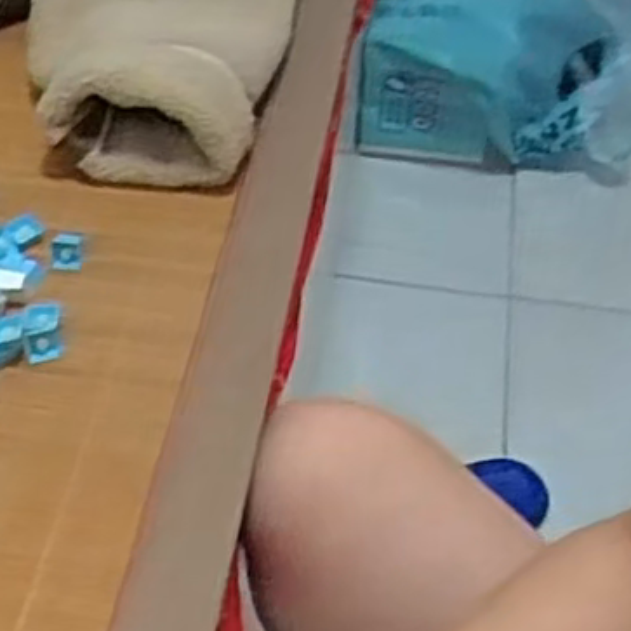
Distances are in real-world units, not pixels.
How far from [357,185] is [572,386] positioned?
0.371 metres

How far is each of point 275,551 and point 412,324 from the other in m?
0.775

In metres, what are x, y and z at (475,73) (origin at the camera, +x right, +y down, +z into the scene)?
(0.197, -0.299, 1.389)

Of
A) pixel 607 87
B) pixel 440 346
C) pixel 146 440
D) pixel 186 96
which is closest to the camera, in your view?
pixel 146 440

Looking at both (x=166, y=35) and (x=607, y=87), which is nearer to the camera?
(x=166, y=35)

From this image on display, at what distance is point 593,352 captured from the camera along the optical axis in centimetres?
134.0

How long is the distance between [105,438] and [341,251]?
2.698 feet

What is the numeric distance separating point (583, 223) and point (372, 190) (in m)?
0.271

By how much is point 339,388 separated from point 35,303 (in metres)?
0.727

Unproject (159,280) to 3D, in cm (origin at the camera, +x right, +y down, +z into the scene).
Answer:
(-9.2, -2.0, 65.2)

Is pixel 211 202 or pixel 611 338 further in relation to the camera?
pixel 611 338

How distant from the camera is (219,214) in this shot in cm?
69.1

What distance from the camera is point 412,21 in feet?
4.608

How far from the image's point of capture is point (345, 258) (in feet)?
4.442

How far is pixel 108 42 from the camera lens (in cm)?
70.5

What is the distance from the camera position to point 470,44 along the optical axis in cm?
140.3

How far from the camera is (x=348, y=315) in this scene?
52.19 inches

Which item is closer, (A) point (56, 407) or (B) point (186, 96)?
(A) point (56, 407)

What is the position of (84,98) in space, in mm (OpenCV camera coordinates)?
(-140, -132, 669)

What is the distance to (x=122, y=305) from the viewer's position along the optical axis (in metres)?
0.634

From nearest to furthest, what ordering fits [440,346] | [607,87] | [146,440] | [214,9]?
1. [146,440]
2. [214,9]
3. [440,346]
4. [607,87]

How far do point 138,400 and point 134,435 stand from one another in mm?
25

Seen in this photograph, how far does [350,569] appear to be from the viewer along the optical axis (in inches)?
22.27
